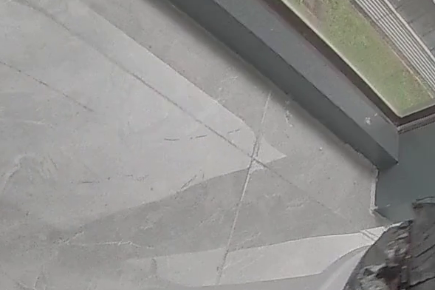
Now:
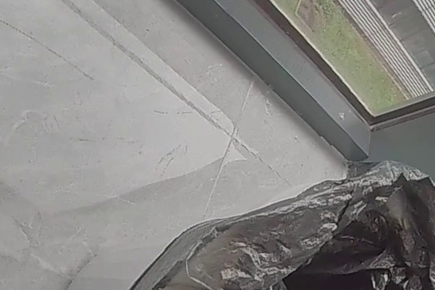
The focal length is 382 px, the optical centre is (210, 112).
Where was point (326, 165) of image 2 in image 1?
[354, 175]
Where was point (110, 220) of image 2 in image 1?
[124, 269]
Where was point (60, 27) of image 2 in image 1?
[50, 54]
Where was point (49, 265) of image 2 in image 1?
out of view
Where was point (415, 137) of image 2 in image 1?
out of view
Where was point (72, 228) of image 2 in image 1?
[81, 283]
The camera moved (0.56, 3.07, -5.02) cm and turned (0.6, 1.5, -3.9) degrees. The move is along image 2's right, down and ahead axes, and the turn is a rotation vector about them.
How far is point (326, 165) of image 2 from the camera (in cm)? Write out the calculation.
Match in image 1: (354, 175)
Lens distortion: too large to triangulate
Estimated depth ≈ 65.1 cm
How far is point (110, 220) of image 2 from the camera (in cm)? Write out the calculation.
Match in image 1: (124, 269)
Lens distortion: too large to triangulate
Estimated depth ≈ 38.0 cm
